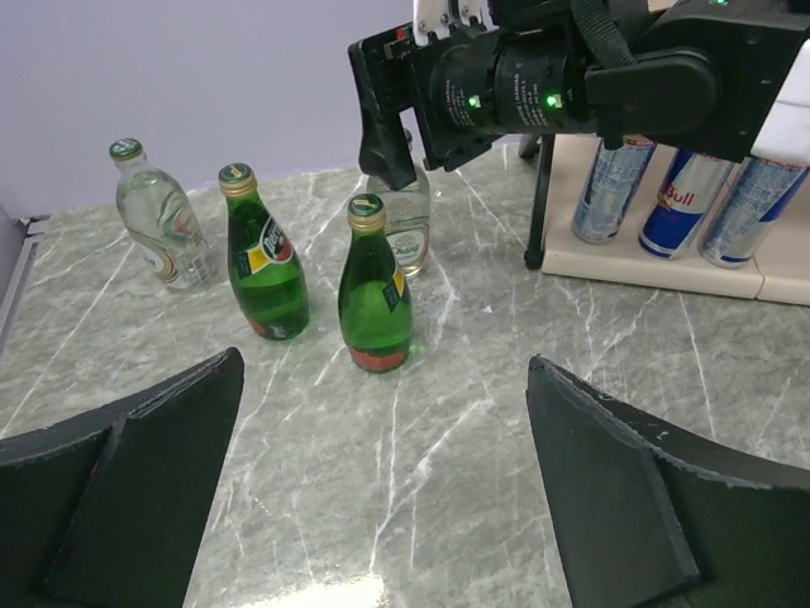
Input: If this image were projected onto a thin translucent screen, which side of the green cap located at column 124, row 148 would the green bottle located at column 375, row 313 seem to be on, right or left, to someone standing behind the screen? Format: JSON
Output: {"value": "left"}
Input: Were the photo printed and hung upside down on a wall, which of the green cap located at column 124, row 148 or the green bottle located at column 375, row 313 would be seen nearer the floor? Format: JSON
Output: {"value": "the green cap"}
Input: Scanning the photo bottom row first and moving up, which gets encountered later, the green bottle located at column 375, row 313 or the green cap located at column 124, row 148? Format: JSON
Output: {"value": "the green cap"}
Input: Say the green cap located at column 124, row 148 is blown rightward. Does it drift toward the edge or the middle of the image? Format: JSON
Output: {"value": "the middle"}
